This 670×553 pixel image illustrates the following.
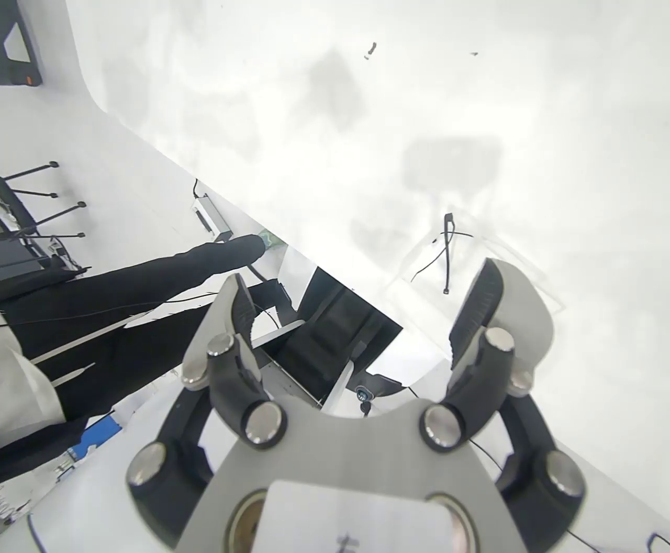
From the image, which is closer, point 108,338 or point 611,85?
point 611,85

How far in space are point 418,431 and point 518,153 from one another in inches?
7.38

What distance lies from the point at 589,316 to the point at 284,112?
1.055 ft

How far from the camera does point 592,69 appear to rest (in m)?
0.135

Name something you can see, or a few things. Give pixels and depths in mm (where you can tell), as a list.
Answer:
- clear plastic sheet [471, 246]
- small dark scrap [371, 50]: 183 mm

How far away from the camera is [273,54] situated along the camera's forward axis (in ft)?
0.724

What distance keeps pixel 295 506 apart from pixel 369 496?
0.047ft

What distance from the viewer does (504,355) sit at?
7.1 cm

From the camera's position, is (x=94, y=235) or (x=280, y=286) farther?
(x=94, y=235)

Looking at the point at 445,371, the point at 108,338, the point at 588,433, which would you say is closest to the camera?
the point at 588,433

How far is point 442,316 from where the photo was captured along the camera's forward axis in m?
0.234

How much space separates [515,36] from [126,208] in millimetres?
2653

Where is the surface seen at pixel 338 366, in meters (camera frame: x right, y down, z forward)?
(-0.048, 0.307, 0.663)

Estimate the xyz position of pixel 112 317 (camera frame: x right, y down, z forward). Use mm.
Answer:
(-638, 155, 613)

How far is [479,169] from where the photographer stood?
0.584 ft

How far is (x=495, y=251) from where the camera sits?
0.192 meters

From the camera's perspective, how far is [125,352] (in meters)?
0.616

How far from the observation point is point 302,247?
0.284m
